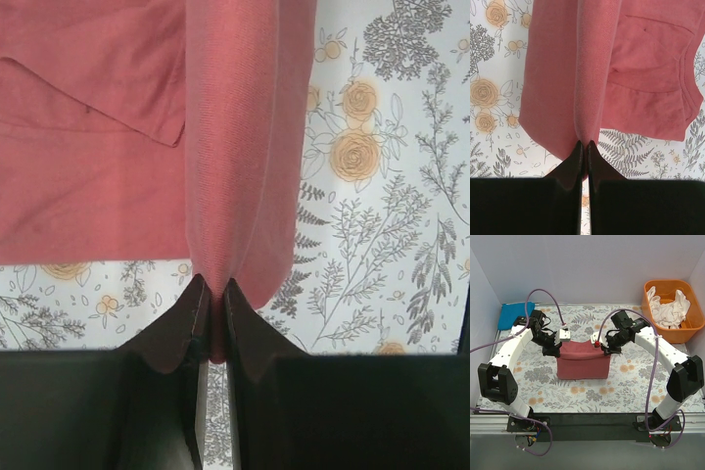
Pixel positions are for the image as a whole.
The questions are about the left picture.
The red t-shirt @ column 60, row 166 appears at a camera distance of 11.0 in.
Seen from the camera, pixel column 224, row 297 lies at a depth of 5.1 in.
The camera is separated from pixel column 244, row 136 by 5.2 in.
